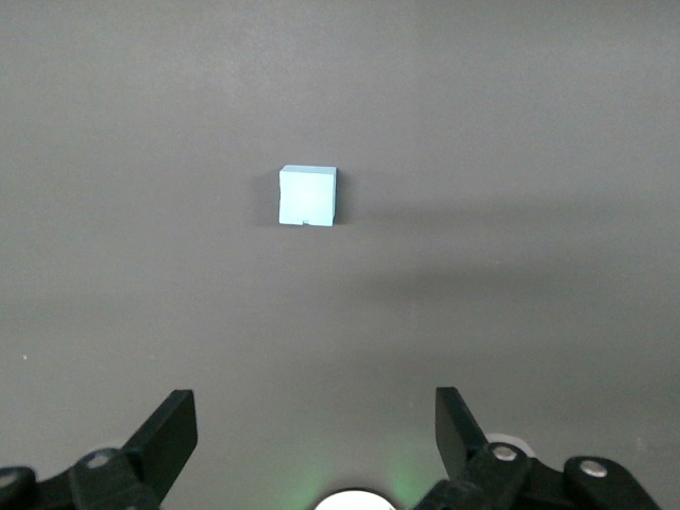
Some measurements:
How far to go forward till I'm level with the blue block at pixel x=308, y=186? Answer in inches. Answer: 12.2 inches in the pointing direction.
how to center the jaws on the blue block at pixel x=308, y=186? left or right, up or down, how much
Answer in inches. Answer: Move 1.1 inches left and 4.6 inches up.
